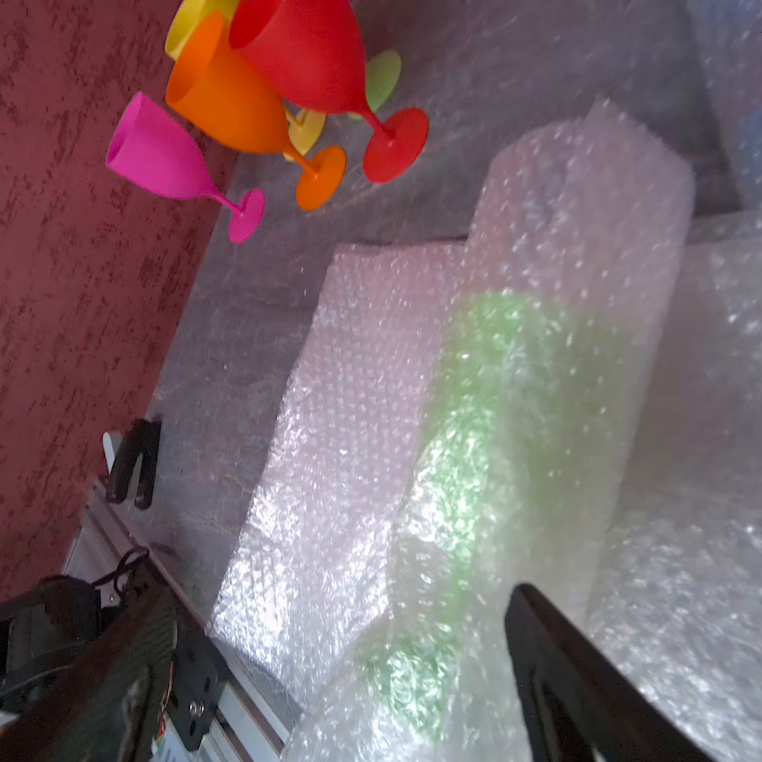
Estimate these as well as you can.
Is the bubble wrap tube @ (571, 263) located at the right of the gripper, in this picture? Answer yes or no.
Yes
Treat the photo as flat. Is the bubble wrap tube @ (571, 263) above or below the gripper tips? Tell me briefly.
In the photo, the bubble wrap tube @ (571, 263) is above the gripper tips.
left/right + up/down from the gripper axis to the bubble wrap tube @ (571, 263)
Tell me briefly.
Go 0.084 metres to the right and 0.052 metres up.
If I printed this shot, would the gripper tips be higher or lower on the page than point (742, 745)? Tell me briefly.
The gripper tips are higher in the shot.
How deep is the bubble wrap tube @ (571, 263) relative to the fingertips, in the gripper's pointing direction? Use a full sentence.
The approach depth from the fingertips to the bubble wrap tube @ (571, 263) is about 0.092 metres.
